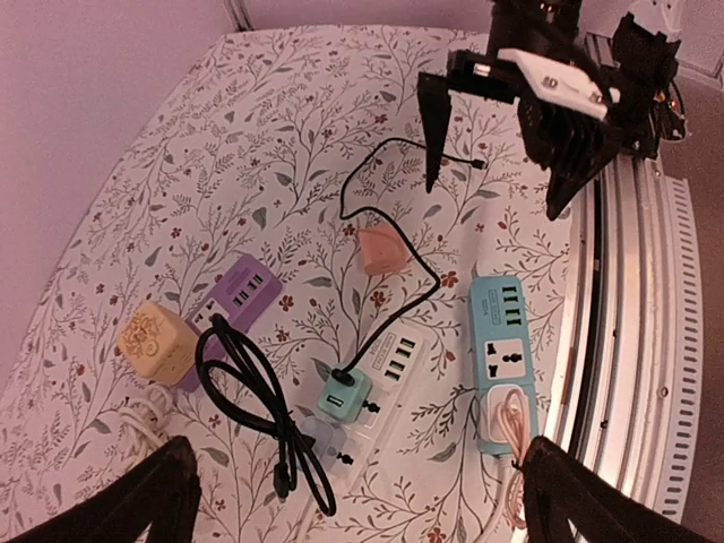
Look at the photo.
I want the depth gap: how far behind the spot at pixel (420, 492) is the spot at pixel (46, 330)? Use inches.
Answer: 6.0 inches.
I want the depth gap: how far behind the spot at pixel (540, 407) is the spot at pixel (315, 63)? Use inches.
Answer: 11.1 inches.
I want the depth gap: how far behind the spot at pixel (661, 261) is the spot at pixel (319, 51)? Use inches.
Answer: 10.6 inches.
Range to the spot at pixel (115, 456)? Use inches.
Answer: 13.7 inches.
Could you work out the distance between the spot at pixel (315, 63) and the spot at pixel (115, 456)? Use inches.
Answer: 25.4 inches.
